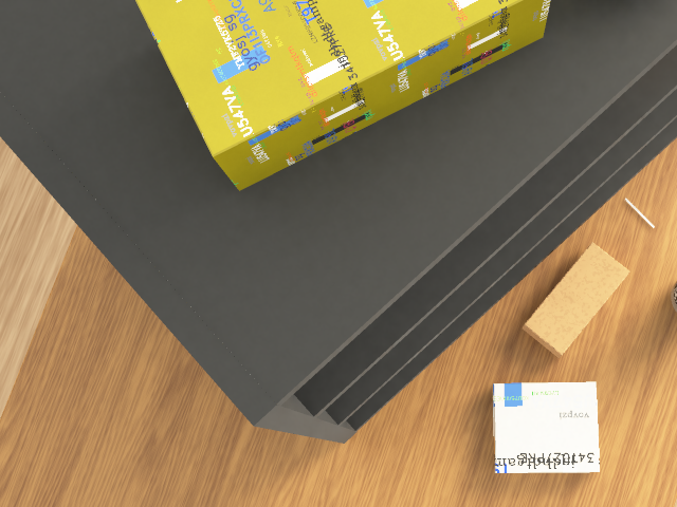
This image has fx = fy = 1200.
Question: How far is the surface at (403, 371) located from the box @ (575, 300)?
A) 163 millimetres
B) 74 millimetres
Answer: A

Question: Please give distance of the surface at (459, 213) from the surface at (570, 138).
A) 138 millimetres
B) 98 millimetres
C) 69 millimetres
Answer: C

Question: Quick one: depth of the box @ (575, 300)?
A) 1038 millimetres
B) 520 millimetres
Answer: A

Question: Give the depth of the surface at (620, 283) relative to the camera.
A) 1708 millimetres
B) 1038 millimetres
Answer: B

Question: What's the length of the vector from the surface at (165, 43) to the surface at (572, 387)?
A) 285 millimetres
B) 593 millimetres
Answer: B

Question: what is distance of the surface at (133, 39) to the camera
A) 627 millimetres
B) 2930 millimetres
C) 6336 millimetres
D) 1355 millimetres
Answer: A

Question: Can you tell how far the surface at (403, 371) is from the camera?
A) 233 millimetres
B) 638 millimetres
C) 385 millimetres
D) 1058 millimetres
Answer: D

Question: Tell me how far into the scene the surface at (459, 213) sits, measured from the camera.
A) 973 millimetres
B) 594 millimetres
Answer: B

